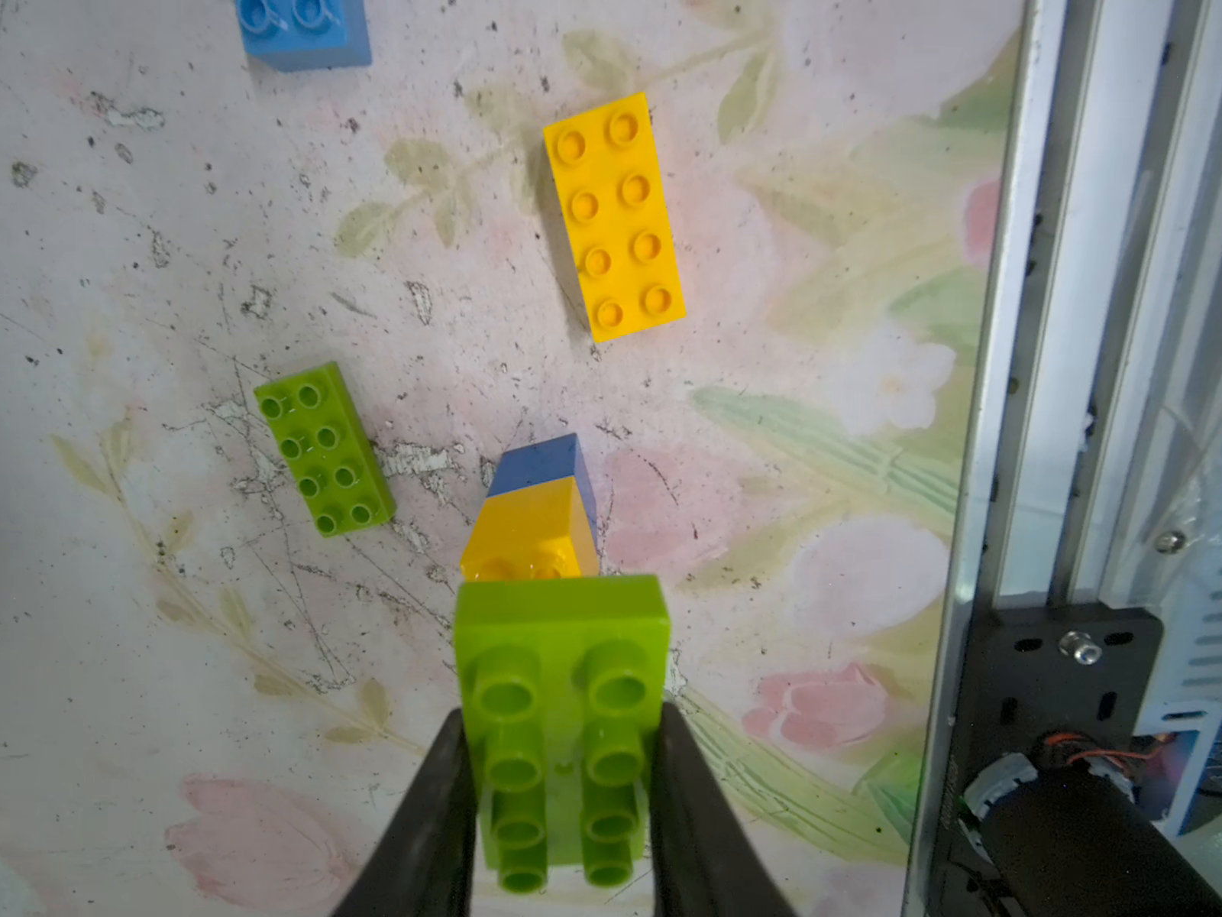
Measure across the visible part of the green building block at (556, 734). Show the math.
True size ≈ 3.0 cm
Edge pixels: (467, 738), (656, 730)
Apparent size = √((656 − 467)² + (738 − 730)²) = 189 px
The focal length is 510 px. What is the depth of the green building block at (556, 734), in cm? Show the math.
Depth = focal length × true size ÷ apparent size = 510 × 3.0 ÷ 189 = 8.1 cm
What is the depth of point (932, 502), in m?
0.211
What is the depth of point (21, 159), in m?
0.183
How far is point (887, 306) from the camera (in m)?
0.186
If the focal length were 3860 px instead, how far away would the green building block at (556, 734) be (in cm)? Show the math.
Depth = focal length × true size ÷ apparent size = 3860 × 3.0 ÷ 189 = 61.3 cm
